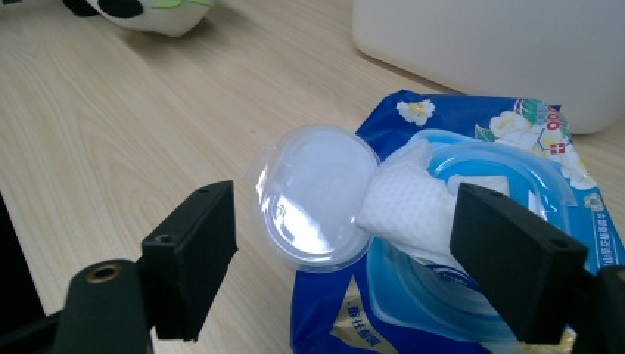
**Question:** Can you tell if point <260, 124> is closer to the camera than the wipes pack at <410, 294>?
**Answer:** nope

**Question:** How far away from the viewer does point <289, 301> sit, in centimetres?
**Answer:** 17.4

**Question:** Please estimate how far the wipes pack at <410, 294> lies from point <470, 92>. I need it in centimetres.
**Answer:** 20.9

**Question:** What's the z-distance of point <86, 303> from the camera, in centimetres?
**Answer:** 5.5

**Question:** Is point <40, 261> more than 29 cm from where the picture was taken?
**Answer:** nope

